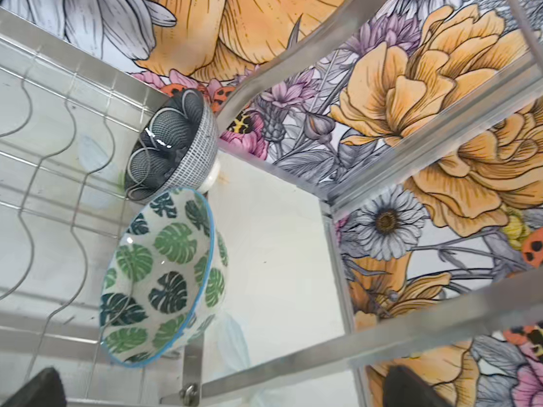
If this photo were printed mirror-reversed across a two-page spread, which page would the dark grey bowl @ (170,147) be on, left or right? -> right
If you swept your gaze across the photo from one side edge to the other, which edge, left or right, should you start from to reach the dark grey bowl @ (170,147) as early as possible? -> left
